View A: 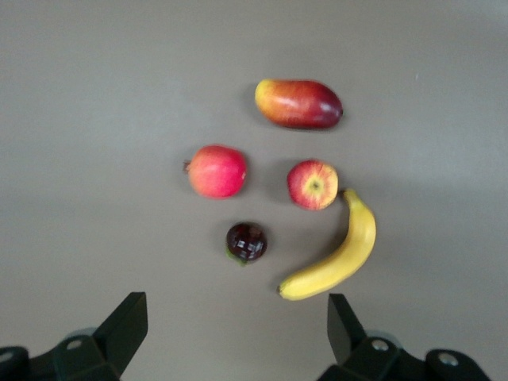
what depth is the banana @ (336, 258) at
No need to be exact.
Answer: roughly 45 centimetres
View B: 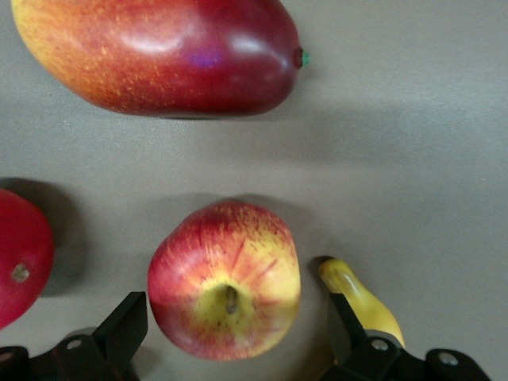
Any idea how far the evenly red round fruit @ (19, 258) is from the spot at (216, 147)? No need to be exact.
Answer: roughly 11 centimetres
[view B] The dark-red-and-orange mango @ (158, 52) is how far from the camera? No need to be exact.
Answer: roughly 11 centimetres
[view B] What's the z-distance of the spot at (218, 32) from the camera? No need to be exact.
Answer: roughly 11 centimetres
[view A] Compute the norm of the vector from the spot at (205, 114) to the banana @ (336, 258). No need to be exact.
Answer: roughly 29 centimetres
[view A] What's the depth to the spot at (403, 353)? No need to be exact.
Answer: roughly 11 centimetres
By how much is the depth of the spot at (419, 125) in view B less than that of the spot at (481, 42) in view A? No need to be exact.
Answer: 26 centimetres
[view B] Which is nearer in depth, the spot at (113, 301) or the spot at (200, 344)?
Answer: the spot at (200, 344)
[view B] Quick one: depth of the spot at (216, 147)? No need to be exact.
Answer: roughly 17 centimetres
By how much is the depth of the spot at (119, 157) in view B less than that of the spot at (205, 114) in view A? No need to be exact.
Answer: 29 centimetres
